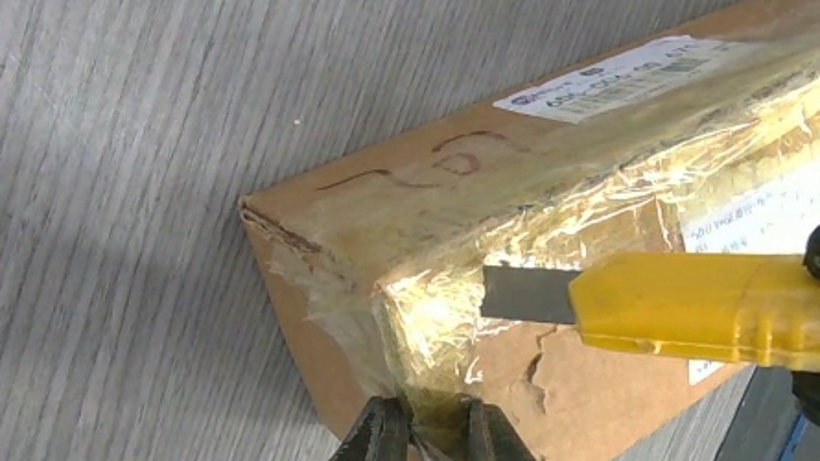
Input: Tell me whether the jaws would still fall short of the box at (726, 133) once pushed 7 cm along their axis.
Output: no
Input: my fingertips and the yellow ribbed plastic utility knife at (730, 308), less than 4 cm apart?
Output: no
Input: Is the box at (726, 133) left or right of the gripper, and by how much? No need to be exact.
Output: 6 cm to the right
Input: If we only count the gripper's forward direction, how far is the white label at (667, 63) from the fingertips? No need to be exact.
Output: 10 cm
